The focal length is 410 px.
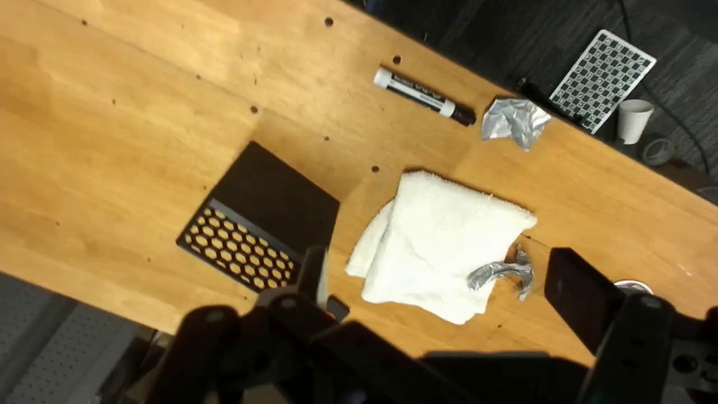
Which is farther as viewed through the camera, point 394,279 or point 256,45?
point 394,279

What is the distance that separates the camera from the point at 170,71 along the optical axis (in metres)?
0.462

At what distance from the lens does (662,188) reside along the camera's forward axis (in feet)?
1.573

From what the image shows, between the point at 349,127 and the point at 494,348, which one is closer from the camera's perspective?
the point at 349,127

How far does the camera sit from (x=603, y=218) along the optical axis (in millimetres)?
507

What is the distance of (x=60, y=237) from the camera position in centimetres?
60.3

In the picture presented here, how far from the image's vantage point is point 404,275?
56.5 centimetres

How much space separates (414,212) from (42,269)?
582 mm

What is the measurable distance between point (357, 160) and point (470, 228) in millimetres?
166

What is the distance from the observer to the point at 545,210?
1.671ft

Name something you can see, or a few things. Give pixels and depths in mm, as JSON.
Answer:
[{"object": "box", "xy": [270, 208], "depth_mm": 420}, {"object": "towel", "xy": [442, 241], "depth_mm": 533}]

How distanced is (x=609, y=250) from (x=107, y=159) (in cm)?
65.5

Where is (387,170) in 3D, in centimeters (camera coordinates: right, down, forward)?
(3.3, -4.1, 50.2)

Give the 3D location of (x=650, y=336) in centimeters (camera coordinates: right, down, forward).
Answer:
(6.4, 2.9, 9.0)

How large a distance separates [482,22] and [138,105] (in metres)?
1.044

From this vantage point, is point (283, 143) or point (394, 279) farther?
point (394, 279)

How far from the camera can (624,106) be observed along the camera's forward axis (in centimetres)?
128.5

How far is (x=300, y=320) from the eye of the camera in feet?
0.328
